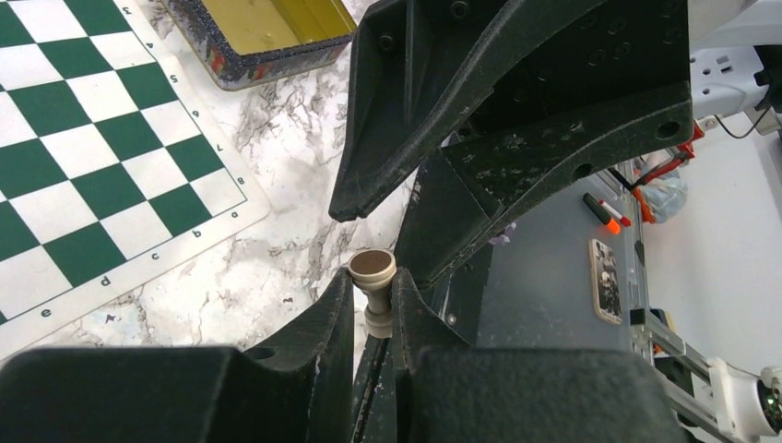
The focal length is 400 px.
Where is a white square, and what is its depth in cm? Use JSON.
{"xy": [55, 212], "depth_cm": 28.7}
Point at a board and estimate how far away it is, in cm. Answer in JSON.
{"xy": [128, 185], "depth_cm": 32.1}
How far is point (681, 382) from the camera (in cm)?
80.0
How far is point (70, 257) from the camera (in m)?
0.28
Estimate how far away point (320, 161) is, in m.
0.44
